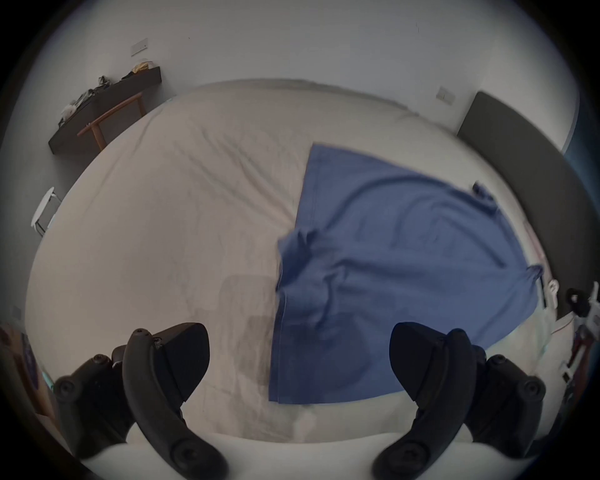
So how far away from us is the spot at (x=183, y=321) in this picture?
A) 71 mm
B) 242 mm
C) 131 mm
C
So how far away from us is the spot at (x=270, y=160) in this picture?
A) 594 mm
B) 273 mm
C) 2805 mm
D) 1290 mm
B
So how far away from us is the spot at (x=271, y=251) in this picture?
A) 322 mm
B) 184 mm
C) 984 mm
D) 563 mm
B
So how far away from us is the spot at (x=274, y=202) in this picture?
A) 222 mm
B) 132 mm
A
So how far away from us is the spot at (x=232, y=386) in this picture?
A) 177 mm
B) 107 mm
B
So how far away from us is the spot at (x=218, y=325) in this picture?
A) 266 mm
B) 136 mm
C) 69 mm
B
